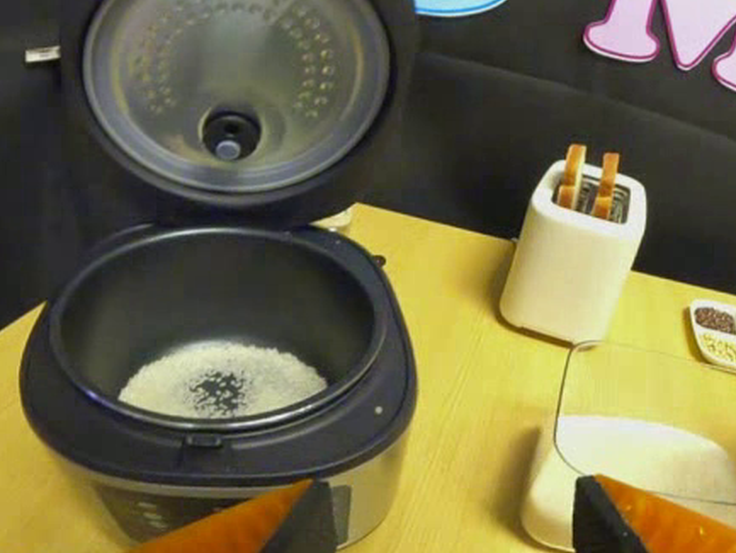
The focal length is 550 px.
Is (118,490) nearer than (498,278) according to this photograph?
Yes

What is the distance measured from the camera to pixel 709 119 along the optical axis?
0.668 m

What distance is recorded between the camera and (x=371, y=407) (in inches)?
10.69

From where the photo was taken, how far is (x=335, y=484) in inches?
9.49

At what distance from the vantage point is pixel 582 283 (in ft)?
1.722

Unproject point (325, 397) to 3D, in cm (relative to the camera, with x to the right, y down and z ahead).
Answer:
(-2.2, 6.7, 26.2)

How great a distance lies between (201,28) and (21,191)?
2.454ft

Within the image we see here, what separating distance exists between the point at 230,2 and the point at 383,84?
4.67 inches

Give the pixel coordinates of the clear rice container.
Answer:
(677, 443)

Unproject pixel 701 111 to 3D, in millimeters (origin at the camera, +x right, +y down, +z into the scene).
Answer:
(494, -279, 667)

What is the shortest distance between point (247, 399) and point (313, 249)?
134 mm

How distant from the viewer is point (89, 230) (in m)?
0.947

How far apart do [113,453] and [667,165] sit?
0.810 metres

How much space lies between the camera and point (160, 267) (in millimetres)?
379

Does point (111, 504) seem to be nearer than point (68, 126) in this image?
Yes

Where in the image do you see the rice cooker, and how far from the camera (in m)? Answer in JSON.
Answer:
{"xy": [218, 366], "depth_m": 0.408}

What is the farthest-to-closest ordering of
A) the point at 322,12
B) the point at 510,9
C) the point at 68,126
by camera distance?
1. the point at 68,126
2. the point at 510,9
3. the point at 322,12

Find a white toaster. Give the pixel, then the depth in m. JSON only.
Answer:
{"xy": [571, 252], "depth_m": 0.511}

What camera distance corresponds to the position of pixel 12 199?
32.26 inches

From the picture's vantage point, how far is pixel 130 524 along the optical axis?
244 millimetres
